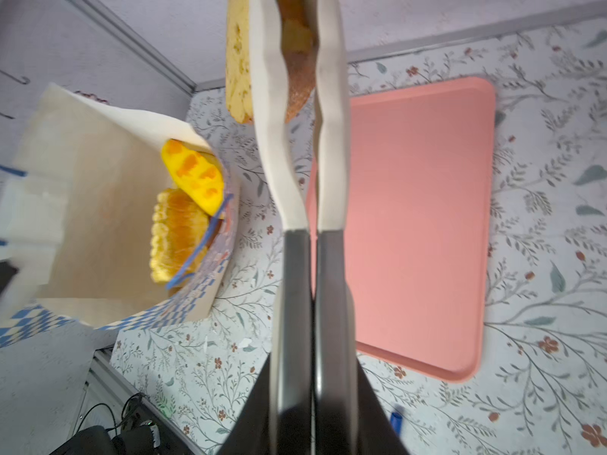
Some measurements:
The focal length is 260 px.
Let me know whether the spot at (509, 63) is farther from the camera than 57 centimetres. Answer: no
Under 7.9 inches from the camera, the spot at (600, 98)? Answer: no
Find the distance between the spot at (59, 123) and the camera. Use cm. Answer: 29.2 centimetres
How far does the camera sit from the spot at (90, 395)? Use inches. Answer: 26.2 inches
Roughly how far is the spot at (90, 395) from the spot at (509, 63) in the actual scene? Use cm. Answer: 107.2 centimetres
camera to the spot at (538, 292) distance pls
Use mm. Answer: 277 millimetres
